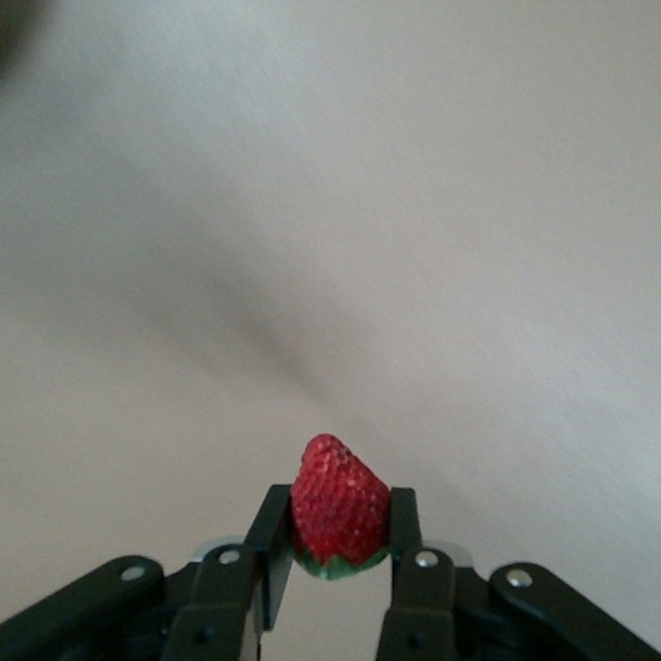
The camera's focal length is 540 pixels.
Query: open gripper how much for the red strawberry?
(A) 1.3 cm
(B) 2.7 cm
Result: (B)
